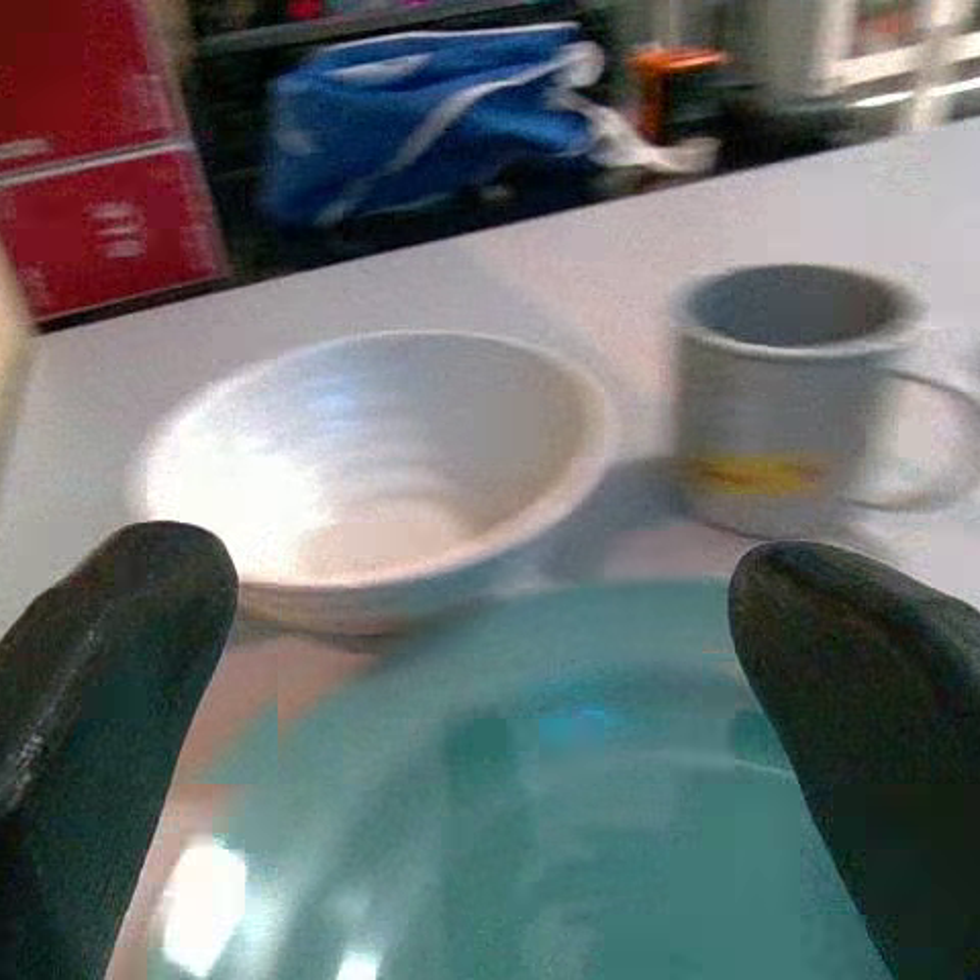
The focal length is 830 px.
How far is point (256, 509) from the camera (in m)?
0.334
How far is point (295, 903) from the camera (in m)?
0.203
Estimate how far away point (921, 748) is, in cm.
6.9
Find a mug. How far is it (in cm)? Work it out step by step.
Location: (787, 444)
Edge pixels: (839, 268), (839, 523)
Span in pixels = 523 - 268 = 255 px
True span ≈ 9.5 cm
Distance from the camera = focal length × true span / span in pixels = 830 × 9.5 / 255 = 30.9 cm
